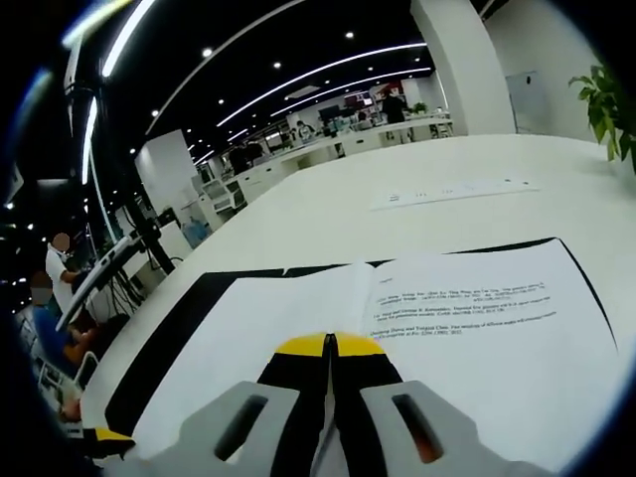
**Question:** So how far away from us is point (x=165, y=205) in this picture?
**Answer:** About 3.41m

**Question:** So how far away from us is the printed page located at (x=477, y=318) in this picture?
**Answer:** About 0.10m

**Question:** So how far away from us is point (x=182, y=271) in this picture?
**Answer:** About 0.38m

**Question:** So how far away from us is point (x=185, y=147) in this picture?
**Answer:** About 3.68m

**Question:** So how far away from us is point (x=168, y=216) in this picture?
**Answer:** About 3.48m

